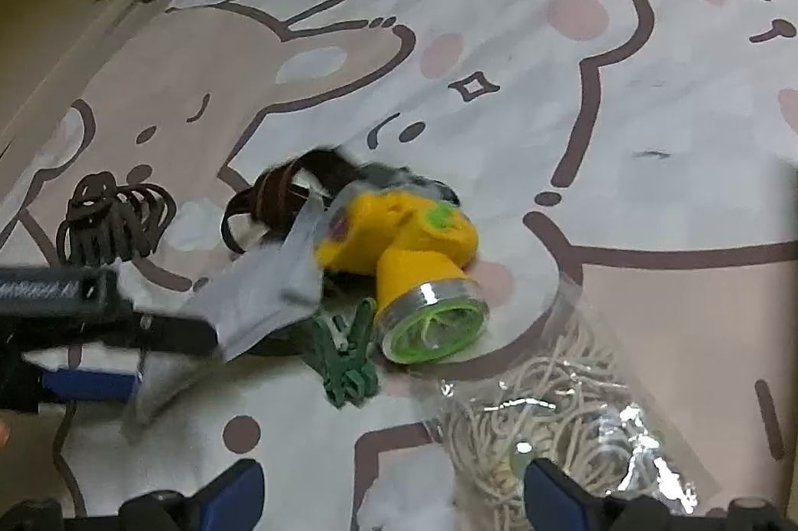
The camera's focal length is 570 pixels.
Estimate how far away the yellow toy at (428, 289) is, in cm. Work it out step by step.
Real size: about 8.0 cm
Edge pixels: (359, 194), (468, 345)
Size in pixels = sqrt((468 - 359)^2 + (345 - 194)^2) = 186 px
Depth = focal length * real size / size in pixels = 570 * 8.0 / 186 = 24.5 cm
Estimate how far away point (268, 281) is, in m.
0.258
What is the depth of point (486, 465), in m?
0.215
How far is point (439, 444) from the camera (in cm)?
23.6
